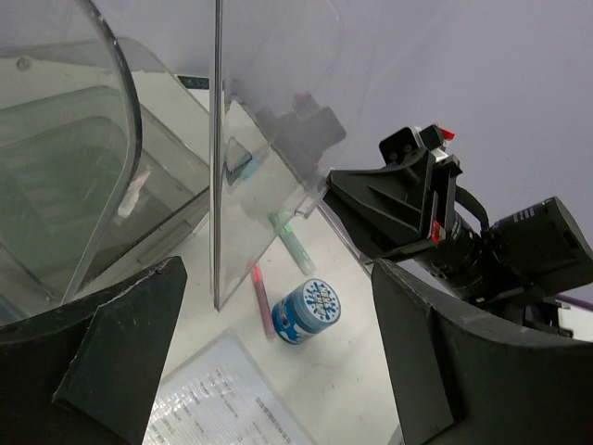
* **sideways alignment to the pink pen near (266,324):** left by 26 mm
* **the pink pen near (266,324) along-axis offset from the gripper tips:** 120 mm
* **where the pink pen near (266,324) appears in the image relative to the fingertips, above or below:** below
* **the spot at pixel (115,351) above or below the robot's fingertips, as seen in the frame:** below
